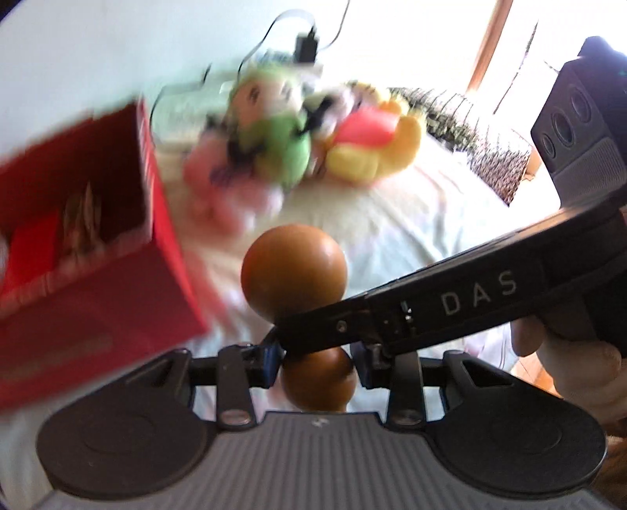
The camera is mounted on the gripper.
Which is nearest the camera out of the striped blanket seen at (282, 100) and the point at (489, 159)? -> No striped blanket in this image
Where in the image do you see a red box, and how far from the camera (in centimetres)? -> (94, 270), 11 centimeters
How far into the scene is the point at (336, 165), counting from the camera (centimetres)? A rough figure will do. -> 31 centimeters
Tell me if the brown wooden gourd is nearer to the camera than 20 centimeters. -> Yes
